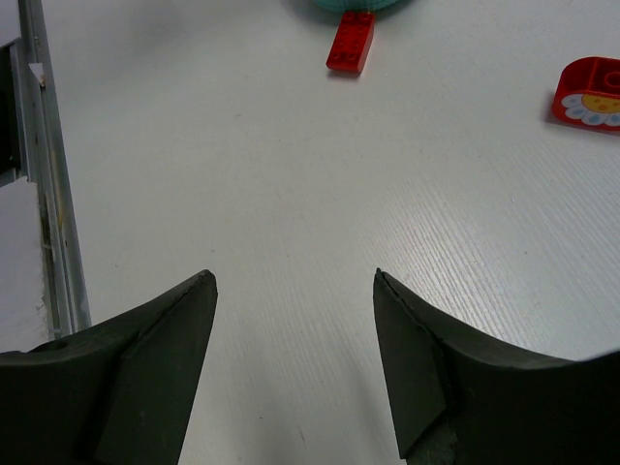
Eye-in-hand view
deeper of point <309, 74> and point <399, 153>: point <309, 74>
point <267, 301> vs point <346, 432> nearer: point <346, 432>
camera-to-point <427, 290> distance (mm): 292
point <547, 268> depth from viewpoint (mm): 277
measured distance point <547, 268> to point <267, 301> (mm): 217
